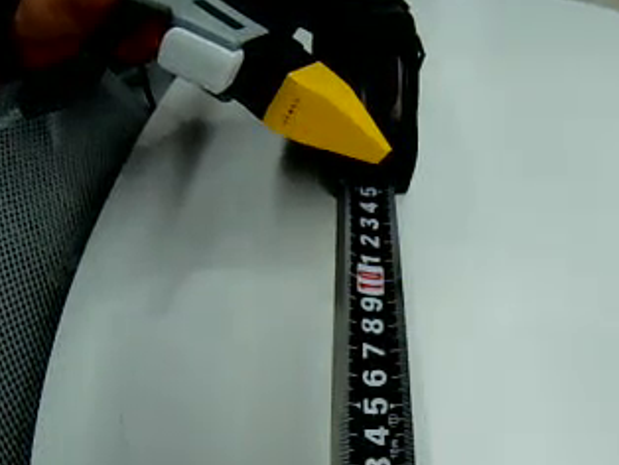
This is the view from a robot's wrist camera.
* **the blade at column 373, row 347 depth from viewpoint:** 125 millimeters
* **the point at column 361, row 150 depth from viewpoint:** 168 millimeters
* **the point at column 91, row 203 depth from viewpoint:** 255 millimeters
